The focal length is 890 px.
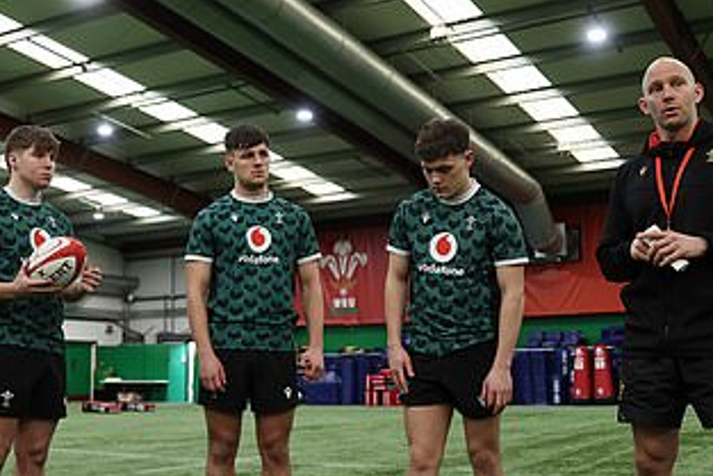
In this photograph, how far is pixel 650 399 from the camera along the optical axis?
2559 mm

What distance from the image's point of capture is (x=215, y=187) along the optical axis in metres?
22.3

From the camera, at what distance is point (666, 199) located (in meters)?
2.66

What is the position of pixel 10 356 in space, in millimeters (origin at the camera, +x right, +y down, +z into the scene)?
(-1295, 444, 3267)

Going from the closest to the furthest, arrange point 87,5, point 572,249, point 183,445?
point 183,445 → point 87,5 → point 572,249

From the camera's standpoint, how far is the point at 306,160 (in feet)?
64.5

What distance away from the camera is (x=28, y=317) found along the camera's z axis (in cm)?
335

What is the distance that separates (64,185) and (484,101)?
35.2 feet

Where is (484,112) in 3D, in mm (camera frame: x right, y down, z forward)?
(2381, -2339, 16709)

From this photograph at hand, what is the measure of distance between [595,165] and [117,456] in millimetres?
14932

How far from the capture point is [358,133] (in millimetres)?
17049

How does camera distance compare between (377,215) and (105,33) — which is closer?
(105,33)

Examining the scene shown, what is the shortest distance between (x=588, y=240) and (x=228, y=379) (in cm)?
1937

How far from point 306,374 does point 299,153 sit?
15918mm

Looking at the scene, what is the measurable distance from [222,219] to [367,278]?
805 inches

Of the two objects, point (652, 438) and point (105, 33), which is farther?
point (105, 33)

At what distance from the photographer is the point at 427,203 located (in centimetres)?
336

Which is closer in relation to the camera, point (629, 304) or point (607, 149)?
point (629, 304)

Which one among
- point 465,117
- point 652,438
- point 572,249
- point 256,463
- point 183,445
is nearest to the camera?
point 652,438

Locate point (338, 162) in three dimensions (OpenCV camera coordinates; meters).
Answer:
(-0.42, -1.68, 19.94)

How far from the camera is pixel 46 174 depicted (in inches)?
137

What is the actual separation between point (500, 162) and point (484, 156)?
0.85m

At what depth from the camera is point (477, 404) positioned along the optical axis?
307cm
